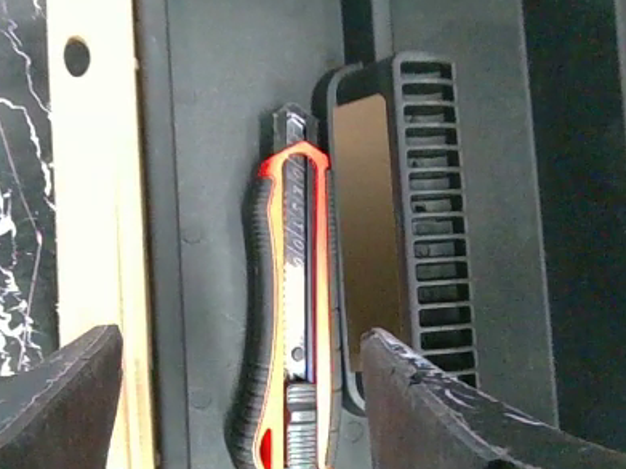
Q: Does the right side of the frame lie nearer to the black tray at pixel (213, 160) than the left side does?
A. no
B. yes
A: A.
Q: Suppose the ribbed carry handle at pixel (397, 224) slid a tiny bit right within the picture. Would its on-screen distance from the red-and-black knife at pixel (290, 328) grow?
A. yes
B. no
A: A.
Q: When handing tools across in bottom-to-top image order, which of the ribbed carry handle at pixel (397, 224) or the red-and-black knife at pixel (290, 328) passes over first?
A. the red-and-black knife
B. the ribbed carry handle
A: A.
